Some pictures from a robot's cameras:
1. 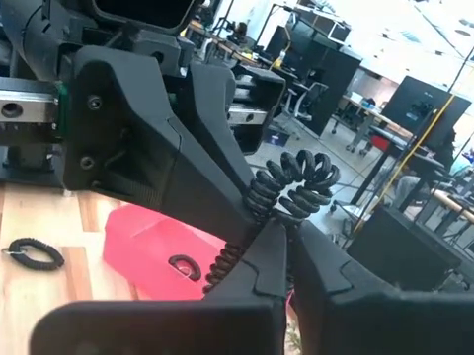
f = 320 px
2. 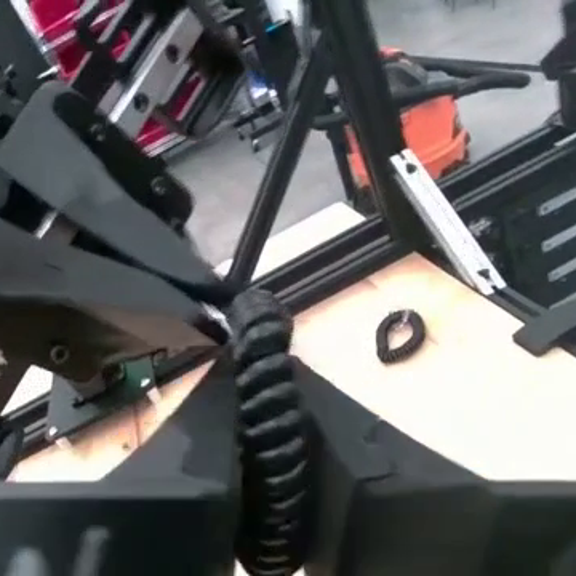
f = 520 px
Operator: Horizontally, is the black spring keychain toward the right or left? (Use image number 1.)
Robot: Left.
